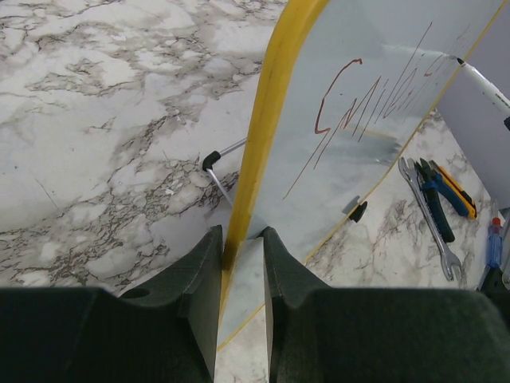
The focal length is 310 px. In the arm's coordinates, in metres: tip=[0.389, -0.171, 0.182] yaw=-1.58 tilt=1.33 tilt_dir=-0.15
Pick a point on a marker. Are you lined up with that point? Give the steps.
Marker: pixel (492, 93)
Spot straight below the gripper: (243, 234)
Error right in the image ≈ 0.224 m
Error up in the image ≈ 0.152 m
Image right, in the arm's axes = (cos(yaw), sin(yaw)) = (cos(-1.58), sin(-1.58)) = (-0.009, -1.000)
Image up, in the arm's axes = (-sin(yaw), cos(yaw)) = (1.000, -0.009)
Move = error right × image right + error up × image up = 0.224 × (-0.009, -1.000) + 0.152 × (1.000, -0.009) = (0.150, -0.225) m
Goal = tip + move = (0.389, -0.171) + (0.150, -0.225) = (0.539, -0.396) m
Length of the move = √(0.150² + (-0.225)²) = 0.270 m
Lined up (within 0.02 m)? 0.270 ≥ 0.02, so no
